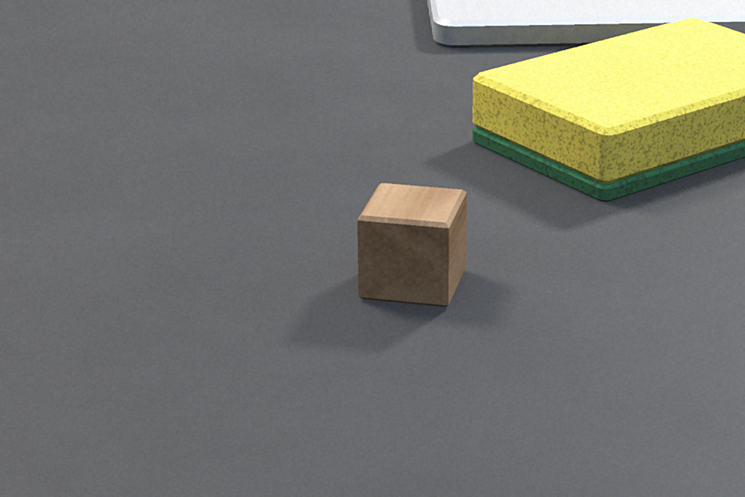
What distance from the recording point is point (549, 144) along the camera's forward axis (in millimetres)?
630

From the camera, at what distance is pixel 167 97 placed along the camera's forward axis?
713 millimetres

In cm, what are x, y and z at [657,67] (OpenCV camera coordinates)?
(10.1, -6.4, 65.9)

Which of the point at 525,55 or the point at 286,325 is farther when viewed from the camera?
the point at 525,55

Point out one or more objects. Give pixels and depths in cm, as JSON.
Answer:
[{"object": "cube", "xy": [412, 245], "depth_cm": 54.0}]

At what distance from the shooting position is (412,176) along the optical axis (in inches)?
25.13

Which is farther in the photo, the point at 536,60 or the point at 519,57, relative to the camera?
the point at 519,57

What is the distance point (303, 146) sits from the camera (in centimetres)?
66.5

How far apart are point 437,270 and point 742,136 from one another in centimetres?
15.7

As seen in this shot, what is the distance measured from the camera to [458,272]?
0.557m

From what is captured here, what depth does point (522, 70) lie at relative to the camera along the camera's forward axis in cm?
65.9

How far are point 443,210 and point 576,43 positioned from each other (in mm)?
238

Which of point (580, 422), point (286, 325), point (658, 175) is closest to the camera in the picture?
point (580, 422)

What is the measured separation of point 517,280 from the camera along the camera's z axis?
0.563 m

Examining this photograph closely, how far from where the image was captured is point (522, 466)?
46.6cm

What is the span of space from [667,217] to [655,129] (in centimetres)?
3.2

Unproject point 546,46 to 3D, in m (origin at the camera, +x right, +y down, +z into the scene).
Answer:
(0.071, -0.083, 0.763)

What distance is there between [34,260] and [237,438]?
130 mm
